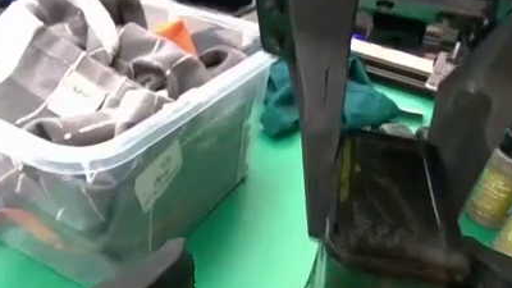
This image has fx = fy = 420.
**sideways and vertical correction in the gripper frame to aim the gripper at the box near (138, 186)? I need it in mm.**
106 mm to the left / 37 mm down

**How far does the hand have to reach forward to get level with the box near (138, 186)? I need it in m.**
about 0.161 m

